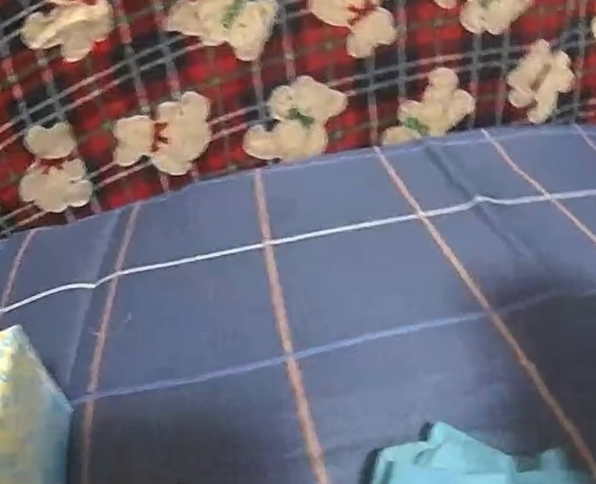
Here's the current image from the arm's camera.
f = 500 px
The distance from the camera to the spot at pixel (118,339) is 23 cm.
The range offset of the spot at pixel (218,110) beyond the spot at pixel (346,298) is 12 cm.
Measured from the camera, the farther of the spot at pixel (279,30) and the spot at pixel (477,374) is the spot at pixel (279,30).
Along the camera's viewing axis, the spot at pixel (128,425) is 18 cm out.
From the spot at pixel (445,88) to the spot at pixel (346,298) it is 22 cm.
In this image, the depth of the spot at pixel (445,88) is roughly 36 cm.
